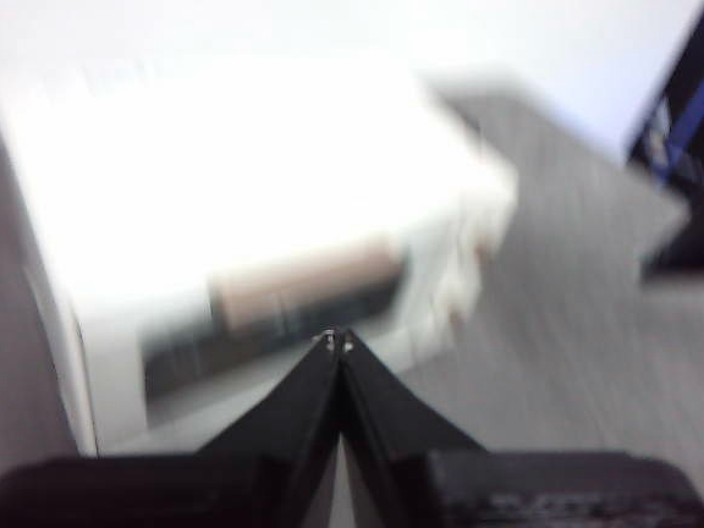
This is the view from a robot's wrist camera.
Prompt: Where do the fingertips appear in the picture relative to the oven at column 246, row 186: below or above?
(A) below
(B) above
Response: (A)

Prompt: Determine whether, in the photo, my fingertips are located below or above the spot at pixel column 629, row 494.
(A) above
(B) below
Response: (A)

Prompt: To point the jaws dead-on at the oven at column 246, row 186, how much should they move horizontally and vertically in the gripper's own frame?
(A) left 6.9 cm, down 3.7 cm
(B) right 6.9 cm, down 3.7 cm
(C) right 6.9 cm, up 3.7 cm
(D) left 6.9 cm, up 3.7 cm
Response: (A)

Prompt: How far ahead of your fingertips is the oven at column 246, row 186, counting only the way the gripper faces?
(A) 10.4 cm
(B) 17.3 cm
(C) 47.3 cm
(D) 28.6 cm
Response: (D)

